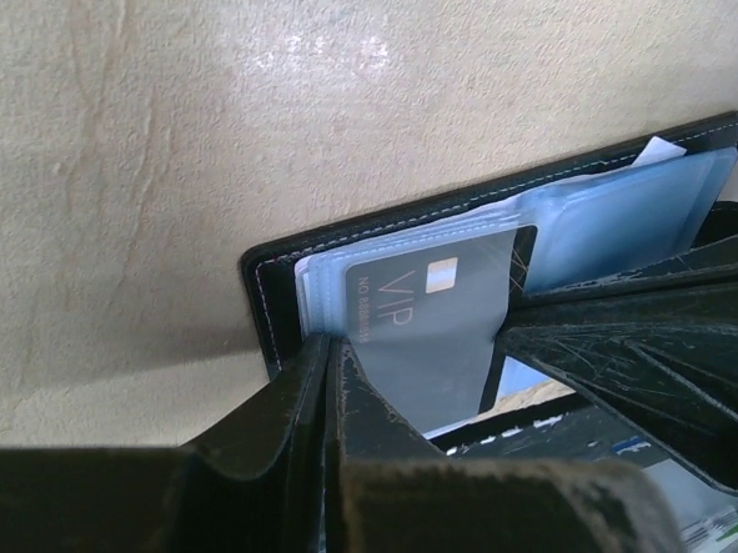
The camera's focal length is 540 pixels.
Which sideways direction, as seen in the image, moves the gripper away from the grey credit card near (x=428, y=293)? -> left
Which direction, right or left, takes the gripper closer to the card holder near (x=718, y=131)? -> right
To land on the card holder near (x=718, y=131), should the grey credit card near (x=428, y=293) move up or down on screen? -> up
